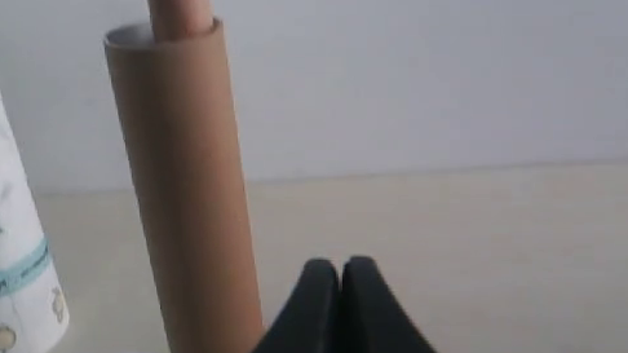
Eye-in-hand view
Prompt: Shift the hand to face the roll at column 0, row 308: how much over and up or down?
Response: Adjust 238 mm left and 202 mm down.

Prompt: how far till the fingertips are even with the roll at column 0, row 308
Response: Something like 282 mm.

